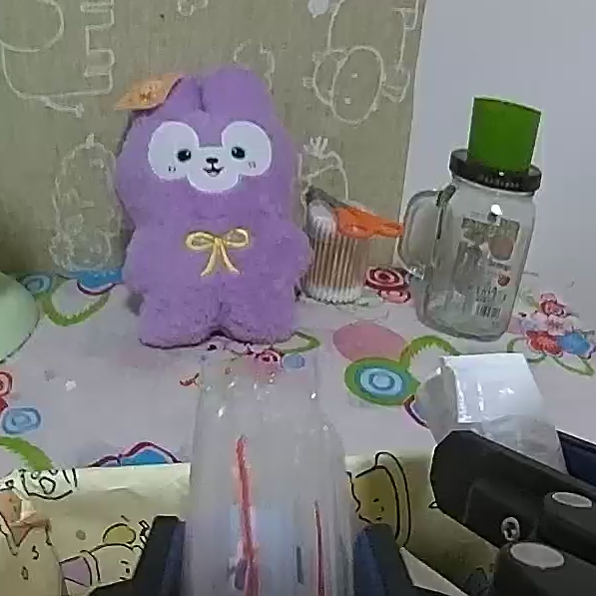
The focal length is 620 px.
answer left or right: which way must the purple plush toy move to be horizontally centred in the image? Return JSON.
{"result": "right"}
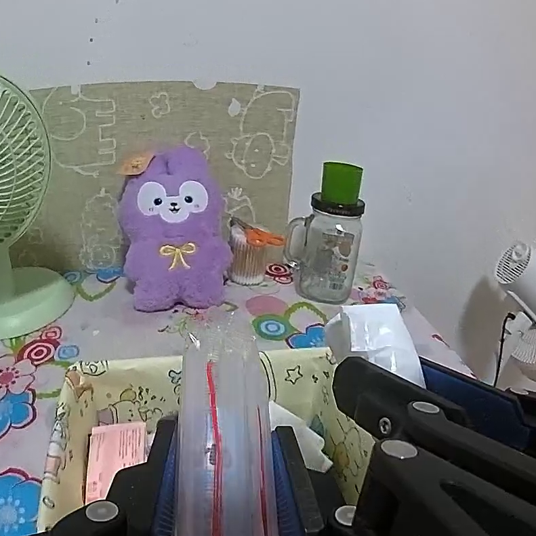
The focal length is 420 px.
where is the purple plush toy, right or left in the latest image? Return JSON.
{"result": "left"}
